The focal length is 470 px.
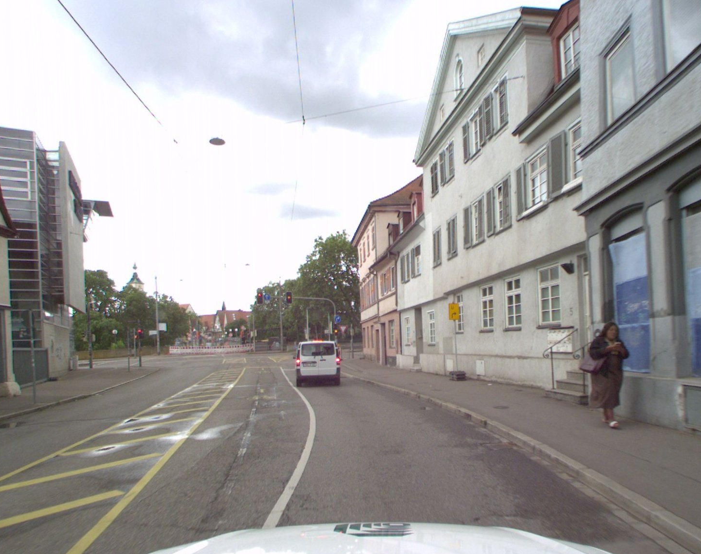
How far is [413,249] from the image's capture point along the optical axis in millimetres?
25341

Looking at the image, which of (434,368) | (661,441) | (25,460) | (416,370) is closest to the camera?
(661,441)

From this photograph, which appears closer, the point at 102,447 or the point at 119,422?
the point at 102,447

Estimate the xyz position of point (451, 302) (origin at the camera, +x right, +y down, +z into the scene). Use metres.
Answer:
(4.39, 1.13, 20.17)

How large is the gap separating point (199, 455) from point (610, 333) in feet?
21.9

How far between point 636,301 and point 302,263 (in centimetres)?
6080

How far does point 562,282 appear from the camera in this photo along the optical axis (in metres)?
12.0

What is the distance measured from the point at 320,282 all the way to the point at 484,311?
49899 millimetres

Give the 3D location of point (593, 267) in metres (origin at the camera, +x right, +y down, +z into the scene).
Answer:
(4.62, -0.15, 8.83)

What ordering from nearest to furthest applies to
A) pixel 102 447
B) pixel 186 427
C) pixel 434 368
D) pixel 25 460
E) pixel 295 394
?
pixel 25 460 → pixel 102 447 → pixel 186 427 → pixel 295 394 → pixel 434 368

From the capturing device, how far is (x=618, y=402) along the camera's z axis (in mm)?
7473

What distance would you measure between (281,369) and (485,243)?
19960 mm

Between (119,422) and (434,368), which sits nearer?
(119,422)

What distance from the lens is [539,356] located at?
12.9 meters

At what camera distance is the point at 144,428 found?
9.37 m

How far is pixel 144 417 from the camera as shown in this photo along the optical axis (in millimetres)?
11221

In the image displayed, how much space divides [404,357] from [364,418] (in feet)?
58.7

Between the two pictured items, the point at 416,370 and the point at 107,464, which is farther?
the point at 416,370

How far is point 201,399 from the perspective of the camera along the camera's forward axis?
15.1 meters

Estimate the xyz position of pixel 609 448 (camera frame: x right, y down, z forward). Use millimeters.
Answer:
(3295, 2130, 5573)

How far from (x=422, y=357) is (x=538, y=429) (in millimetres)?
16781

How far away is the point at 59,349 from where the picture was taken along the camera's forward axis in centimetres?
3391

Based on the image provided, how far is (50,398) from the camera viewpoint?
1779 cm
